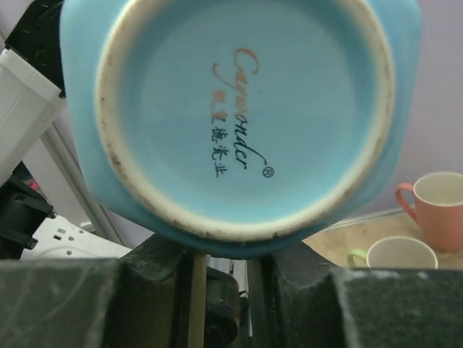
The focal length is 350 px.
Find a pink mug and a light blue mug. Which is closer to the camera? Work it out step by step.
Pink mug: pixel (445, 190), depth ≈ 53.7 cm
Light blue mug: pixel (240, 59), depth ≈ 6.9 cm
Compare the depths: 6.9 < 53.7
Closer to the camera: light blue mug
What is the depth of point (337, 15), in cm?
6.6
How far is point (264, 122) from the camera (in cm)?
7.3
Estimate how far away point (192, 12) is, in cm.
6.5
